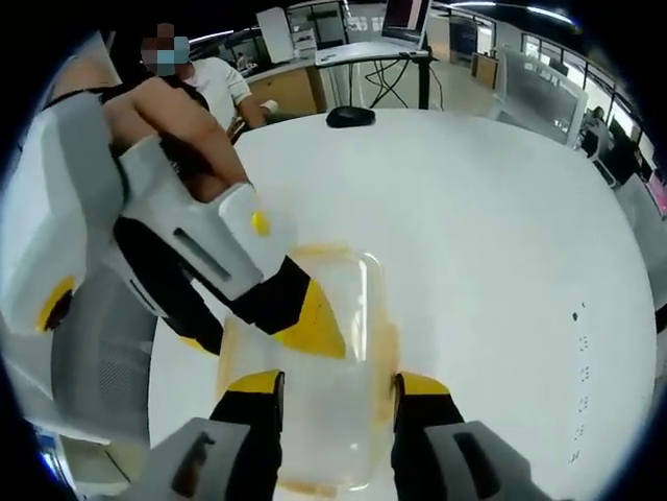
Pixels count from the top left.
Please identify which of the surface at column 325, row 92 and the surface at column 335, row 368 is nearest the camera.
The surface at column 335, row 368

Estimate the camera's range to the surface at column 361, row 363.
Around 0.185 meters

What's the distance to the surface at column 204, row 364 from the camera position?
Around 0.206 meters

